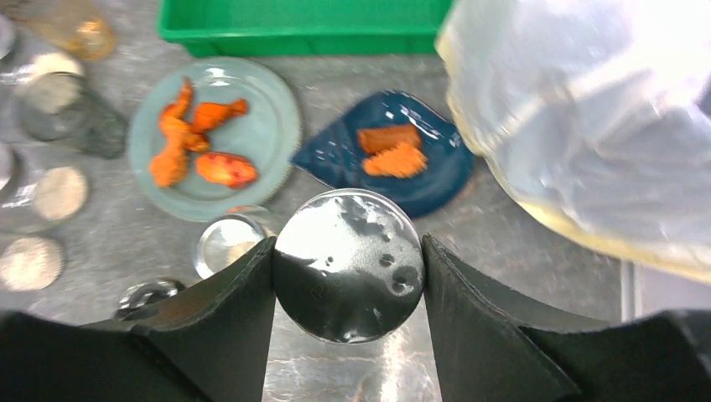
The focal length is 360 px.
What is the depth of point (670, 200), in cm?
20.6
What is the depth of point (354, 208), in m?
0.130
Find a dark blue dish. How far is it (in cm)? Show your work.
Pixel: (335, 160)
Edges: (336, 119), (455, 194)
Size in pixels = √((455 − 336)² + (194 − 119)²) = 141 px
Physical size ≈ 16.6 cm
Depth = focal length × physical size ÷ size in pixels = 360 × 16.6 ÷ 141 = 42.4 cm
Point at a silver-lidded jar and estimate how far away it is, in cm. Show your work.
Pixel: (352, 227)
Edges: (347, 188), (347, 342)
Size in pixels = 342 − 188 = 154 px
Physical size ≈ 5.5 cm
Depth = focal length × physical size ÷ size in pixels = 360 × 5.5 ÷ 154 = 12.9 cm
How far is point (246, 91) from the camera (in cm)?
47.2
